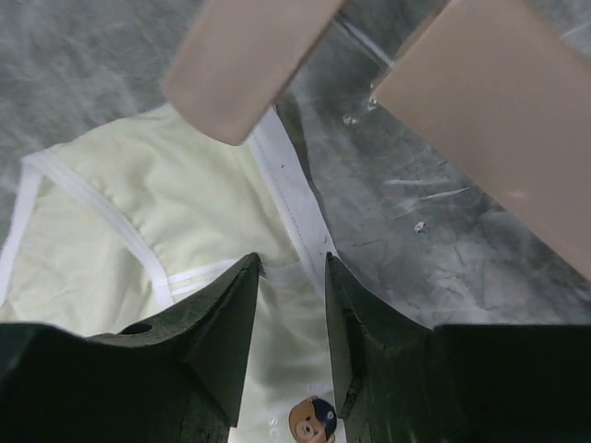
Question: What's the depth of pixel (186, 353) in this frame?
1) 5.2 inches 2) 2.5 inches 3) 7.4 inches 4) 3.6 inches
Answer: 2

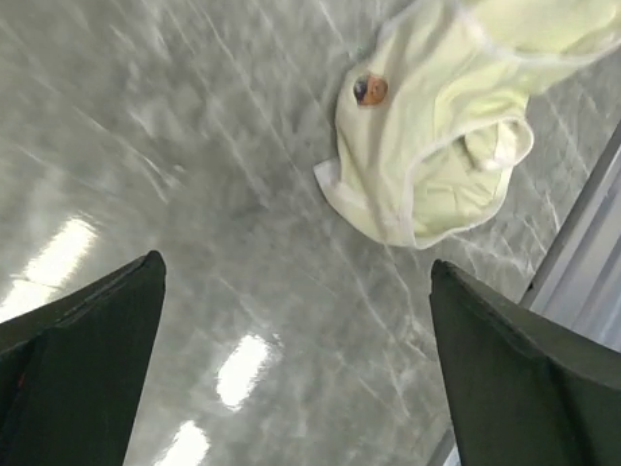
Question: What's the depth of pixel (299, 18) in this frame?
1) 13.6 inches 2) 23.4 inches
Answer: 1

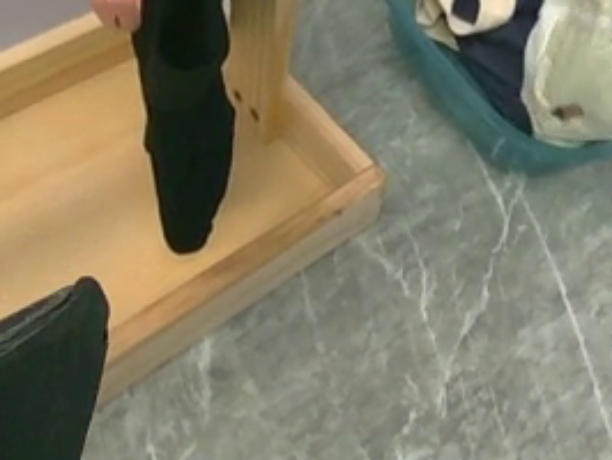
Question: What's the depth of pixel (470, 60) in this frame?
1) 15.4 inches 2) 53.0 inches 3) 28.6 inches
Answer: 3

